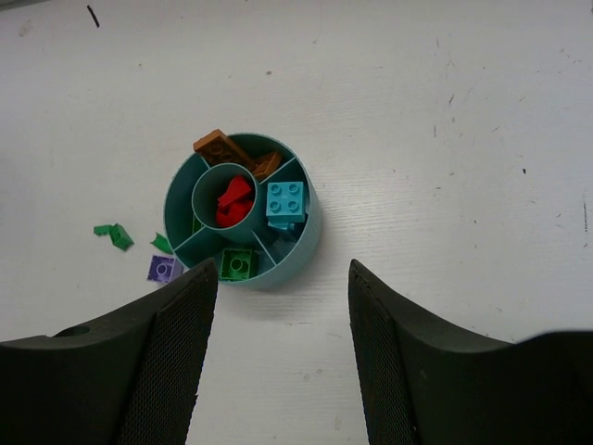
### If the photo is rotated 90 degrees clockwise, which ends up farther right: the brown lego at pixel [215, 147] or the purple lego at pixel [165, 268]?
the brown lego

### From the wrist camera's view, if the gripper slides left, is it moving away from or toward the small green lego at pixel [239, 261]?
toward

